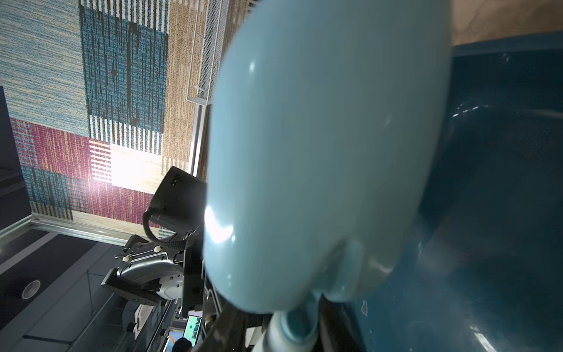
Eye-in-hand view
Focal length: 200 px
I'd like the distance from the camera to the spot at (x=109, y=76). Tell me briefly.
55.8 cm.
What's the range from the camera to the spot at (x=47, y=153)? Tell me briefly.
63.3 cm, roughly.
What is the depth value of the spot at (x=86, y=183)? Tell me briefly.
Maybe 67.3 cm.
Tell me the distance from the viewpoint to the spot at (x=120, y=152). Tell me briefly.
Somewhere near 63.8 cm.
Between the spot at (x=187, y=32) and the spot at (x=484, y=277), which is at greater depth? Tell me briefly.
The spot at (x=187, y=32) is the more distant one.
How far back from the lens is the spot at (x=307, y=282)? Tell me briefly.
6.6 cm from the camera.
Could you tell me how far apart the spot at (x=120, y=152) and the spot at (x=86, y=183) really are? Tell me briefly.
About 17.7 cm, straight-line.
